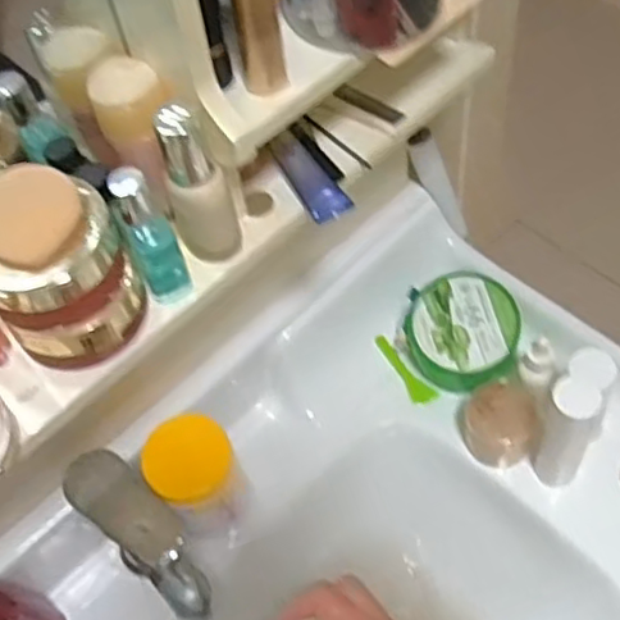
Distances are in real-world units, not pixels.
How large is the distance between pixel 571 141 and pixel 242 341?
4.072 ft

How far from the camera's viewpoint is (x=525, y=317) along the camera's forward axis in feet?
2.50

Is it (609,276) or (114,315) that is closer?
(114,315)

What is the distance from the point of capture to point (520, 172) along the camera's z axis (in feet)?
5.64

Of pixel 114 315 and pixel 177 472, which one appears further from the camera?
pixel 177 472

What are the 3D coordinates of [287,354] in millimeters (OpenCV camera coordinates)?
(-20, 40, 754)

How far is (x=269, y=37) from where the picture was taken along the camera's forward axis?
425 millimetres

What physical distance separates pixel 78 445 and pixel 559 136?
1355 millimetres

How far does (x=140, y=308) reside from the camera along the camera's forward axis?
477mm

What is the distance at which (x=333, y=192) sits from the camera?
1.690 ft

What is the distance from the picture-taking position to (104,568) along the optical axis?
2.426 ft

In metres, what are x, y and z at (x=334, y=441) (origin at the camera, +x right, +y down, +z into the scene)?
(0.024, 0.124, 0.779)

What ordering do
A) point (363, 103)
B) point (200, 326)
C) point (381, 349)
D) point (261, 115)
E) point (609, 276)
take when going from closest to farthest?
point (261, 115)
point (363, 103)
point (200, 326)
point (381, 349)
point (609, 276)

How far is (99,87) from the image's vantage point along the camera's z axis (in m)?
0.43

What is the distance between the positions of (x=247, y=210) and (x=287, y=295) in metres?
0.23

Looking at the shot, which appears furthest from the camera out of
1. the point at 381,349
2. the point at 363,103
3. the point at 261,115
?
the point at 381,349

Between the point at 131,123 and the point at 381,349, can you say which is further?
the point at 381,349

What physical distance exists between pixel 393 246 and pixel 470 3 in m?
0.33

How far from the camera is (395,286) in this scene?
31.20 inches

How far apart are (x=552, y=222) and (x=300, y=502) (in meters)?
1.15

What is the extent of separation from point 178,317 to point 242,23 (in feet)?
0.58

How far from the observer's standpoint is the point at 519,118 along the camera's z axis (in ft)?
5.48

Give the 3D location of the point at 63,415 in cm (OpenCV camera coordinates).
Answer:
(-13.9, 5.9, 47.0)
